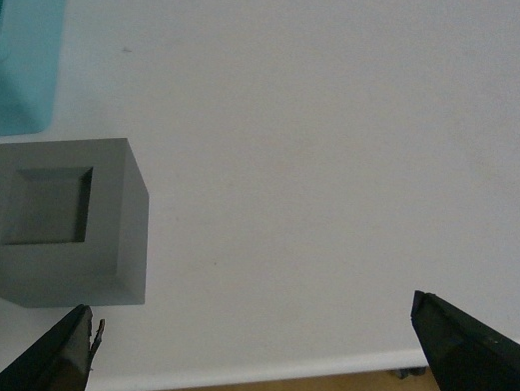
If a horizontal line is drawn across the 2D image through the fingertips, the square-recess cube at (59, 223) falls above it.
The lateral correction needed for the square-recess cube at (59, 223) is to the left.
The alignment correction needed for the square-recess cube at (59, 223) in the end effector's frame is 9.7 cm left and 5.4 cm down.
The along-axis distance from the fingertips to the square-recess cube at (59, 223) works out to 13.3 cm.
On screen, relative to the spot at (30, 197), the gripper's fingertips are lower.
